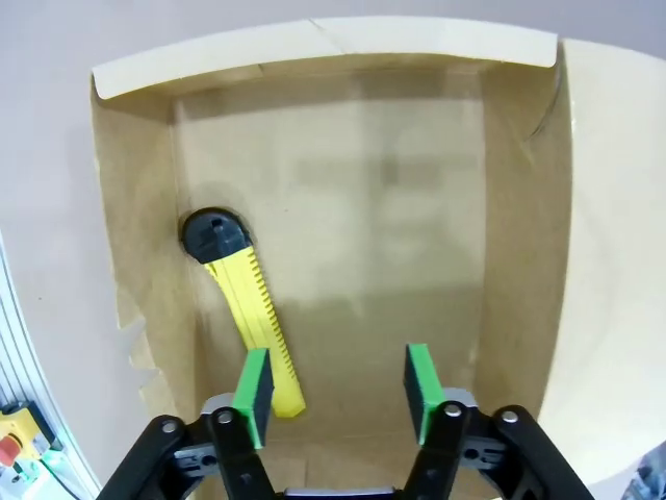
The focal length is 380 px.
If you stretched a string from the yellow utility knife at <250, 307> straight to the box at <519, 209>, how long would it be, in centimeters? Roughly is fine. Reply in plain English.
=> Straight-line distance, the yellow utility knife at <250, 307> to the box at <519, 209>: 16 cm.
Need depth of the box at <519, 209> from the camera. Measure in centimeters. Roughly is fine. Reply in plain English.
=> The camera is separated from the box at <519, 209> by 17 cm.
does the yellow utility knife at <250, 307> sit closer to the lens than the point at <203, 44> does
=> No.
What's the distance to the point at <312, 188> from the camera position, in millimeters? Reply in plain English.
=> Seen from the camera, the point at <312, 188> lies at a depth of 209 mm.
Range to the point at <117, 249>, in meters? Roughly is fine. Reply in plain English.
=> Along the camera's viewing axis, the point at <117, 249> is 0.13 m out.
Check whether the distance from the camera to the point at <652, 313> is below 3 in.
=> No.
